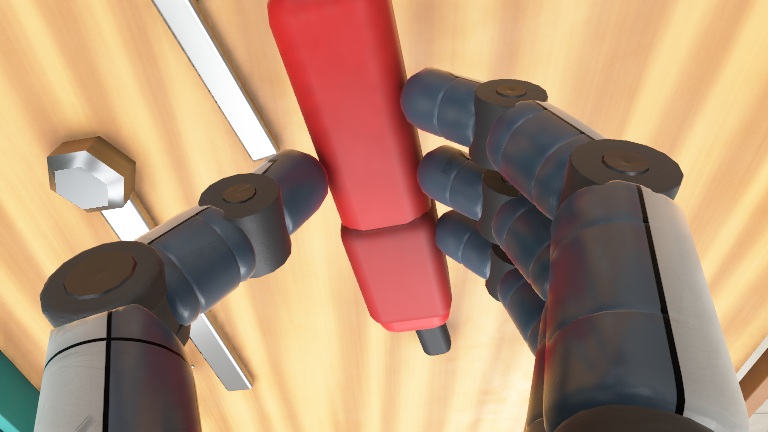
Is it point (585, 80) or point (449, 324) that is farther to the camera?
point (449, 324)

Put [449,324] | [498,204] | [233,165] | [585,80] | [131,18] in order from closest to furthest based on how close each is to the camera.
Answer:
1. [498,204]
2. [131,18]
3. [585,80]
4. [233,165]
5. [449,324]

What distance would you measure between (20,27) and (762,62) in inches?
16.22

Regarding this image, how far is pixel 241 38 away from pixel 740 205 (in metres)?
0.353

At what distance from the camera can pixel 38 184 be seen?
1.002 ft

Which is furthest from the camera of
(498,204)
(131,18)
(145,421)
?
(131,18)

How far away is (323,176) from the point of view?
0.127 metres

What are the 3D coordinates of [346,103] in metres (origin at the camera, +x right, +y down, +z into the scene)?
(-0.010, -0.029, 0.116)

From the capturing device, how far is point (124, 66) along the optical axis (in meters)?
0.256

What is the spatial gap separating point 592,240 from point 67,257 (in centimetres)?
39.4

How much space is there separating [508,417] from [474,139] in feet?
1.594

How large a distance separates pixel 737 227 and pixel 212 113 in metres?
0.379

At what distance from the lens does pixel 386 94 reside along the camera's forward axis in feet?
0.378

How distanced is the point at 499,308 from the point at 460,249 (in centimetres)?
27.4

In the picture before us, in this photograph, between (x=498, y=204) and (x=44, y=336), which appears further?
(x=44, y=336)

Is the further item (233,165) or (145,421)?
(233,165)

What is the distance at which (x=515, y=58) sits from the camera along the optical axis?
0.257 metres

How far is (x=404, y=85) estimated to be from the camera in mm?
116

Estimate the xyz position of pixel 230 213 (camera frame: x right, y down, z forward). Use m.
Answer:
(-0.035, -0.001, 0.104)

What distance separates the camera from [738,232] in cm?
34.1

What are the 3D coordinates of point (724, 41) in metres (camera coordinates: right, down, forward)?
(0.189, -0.097, 0.252)

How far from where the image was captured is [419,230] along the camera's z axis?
0.141 m

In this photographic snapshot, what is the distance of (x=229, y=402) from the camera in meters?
0.481
